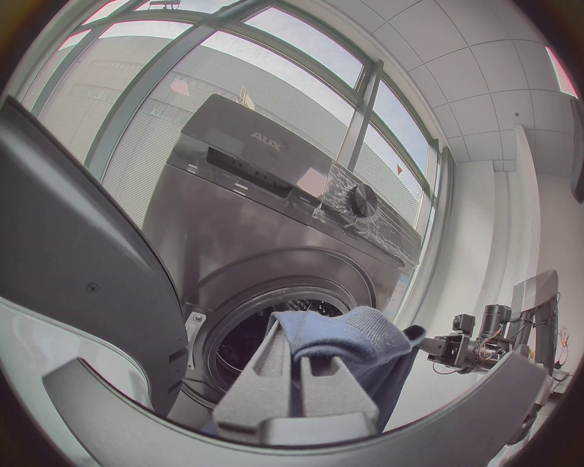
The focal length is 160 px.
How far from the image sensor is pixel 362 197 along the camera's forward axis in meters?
0.25

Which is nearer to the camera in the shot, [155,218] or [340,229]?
[155,218]

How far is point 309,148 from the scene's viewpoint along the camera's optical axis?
0.23 meters

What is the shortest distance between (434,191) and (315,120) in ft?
6.83

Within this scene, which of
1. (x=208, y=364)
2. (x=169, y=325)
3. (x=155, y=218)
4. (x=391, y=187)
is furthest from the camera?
(x=391, y=187)

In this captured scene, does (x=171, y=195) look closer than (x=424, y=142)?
Yes

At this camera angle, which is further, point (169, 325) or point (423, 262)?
point (423, 262)

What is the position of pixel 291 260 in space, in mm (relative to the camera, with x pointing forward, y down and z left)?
(243, 42, 1)

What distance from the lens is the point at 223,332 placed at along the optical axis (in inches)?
8.28

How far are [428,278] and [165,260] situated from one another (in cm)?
242.0

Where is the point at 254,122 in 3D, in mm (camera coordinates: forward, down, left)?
(188, -152, 52)

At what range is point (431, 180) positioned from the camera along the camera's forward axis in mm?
1771

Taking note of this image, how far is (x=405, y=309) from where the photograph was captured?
1.62 metres

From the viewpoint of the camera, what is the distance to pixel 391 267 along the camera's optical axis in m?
0.33

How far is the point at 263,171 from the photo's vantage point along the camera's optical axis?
0.19 meters

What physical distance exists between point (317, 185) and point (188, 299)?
25.1 centimetres

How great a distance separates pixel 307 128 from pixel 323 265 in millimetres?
1150

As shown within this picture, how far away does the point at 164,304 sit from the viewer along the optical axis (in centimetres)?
11.0

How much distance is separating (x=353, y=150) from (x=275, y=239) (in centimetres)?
111.4

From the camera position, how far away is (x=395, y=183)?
146.6 cm

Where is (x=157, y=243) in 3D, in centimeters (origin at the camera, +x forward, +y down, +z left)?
(16.6, 1.4, 17.3)

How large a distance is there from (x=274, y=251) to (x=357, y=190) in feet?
0.54

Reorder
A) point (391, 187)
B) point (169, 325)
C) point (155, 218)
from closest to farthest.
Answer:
point (169, 325)
point (155, 218)
point (391, 187)
